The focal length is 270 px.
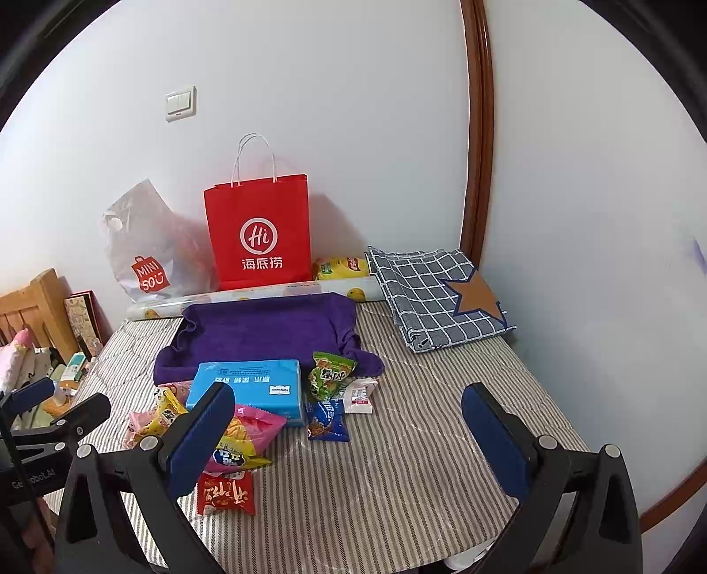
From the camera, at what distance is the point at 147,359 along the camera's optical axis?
0.427m

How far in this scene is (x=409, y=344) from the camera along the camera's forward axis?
486 mm

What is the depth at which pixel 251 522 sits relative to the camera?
0.217m

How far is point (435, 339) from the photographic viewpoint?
18.45 inches

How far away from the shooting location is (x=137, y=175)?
0.505 metres

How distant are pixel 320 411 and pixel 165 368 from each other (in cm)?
26.4

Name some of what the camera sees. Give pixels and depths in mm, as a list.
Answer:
- blue box (248, 389): 320 mm
- dark blue packet (327, 420): 335 mm
- green packet (329, 375): 372 mm
- bare mattress (420, 464): 291 mm
- white sachet (360, 395): 362 mm

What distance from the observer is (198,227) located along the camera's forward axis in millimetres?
624

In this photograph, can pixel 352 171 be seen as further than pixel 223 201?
Yes

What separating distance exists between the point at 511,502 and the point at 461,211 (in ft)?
2.412

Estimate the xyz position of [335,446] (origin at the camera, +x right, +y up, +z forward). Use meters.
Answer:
(-0.017, -0.179, 0.316)

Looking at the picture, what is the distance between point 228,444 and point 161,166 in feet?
2.245

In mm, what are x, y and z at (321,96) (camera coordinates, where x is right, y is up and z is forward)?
(-68, 511, 512)

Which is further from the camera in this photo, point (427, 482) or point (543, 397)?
point (543, 397)

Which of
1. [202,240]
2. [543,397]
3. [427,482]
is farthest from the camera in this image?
[202,240]

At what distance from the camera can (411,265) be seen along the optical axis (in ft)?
2.131

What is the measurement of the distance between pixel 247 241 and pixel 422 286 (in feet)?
1.322

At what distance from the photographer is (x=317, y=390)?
14.63 inches
